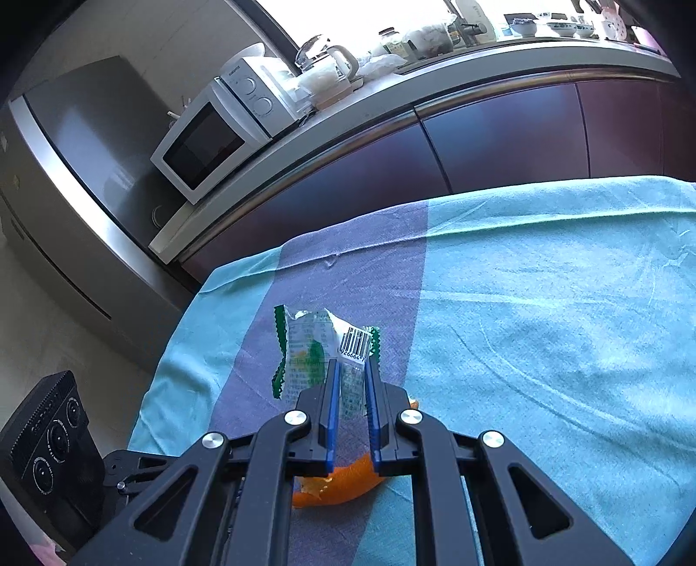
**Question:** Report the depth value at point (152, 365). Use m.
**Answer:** 1.096 m

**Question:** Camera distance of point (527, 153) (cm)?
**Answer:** 35.6 cm

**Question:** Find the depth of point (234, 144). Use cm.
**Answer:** 58.0 cm

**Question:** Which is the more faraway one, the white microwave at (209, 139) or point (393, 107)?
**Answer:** The white microwave at (209, 139)

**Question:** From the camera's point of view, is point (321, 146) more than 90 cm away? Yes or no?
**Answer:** No

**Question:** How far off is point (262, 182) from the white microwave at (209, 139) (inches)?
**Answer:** 12.5 in

